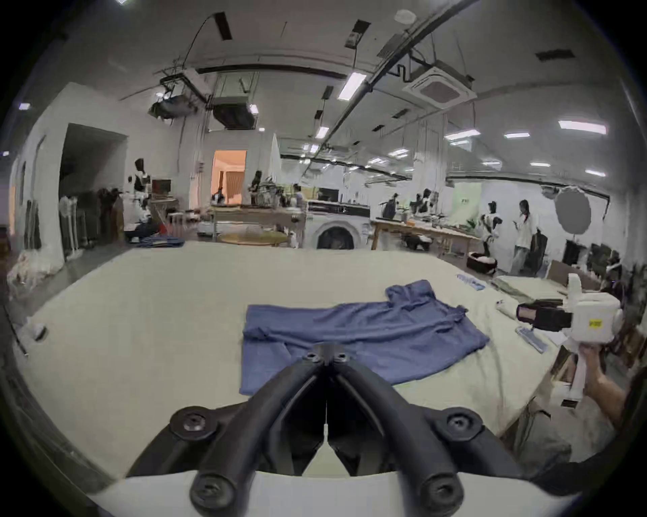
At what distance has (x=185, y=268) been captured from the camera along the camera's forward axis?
629 mm

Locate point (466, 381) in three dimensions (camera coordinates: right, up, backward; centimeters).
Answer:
(30.8, -26.6, -28.3)

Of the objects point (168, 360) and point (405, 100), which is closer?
point (168, 360)

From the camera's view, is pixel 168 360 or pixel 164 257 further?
pixel 164 257

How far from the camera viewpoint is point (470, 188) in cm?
406.3

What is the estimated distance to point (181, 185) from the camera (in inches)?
177.14

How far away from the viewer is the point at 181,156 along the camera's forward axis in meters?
4.242

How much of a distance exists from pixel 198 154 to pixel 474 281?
7.007m

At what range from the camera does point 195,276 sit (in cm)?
58.9

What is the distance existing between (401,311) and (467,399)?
1.103ft

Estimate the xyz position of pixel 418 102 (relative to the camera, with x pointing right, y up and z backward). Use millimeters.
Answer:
(3518, 5840, -4986)

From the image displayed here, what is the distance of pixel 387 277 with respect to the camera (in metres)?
0.831

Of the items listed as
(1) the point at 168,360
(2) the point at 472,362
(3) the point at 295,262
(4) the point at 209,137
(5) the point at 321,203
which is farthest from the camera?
(4) the point at 209,137

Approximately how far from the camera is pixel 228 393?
239 mm

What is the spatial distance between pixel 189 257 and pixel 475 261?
181.65 inches

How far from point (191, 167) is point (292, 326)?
630.4 cm

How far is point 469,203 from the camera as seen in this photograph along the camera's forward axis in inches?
162.06

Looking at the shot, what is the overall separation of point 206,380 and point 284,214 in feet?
4.933

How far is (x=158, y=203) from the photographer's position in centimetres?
311.6

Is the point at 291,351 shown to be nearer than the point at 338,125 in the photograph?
Yes

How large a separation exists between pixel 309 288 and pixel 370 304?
21.4 centimetres

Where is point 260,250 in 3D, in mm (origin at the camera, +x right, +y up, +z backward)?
(-340, 44, -1004)

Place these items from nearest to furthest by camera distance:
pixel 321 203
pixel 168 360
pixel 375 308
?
pixel 168 360
pixel 375 308
pixel 321 203
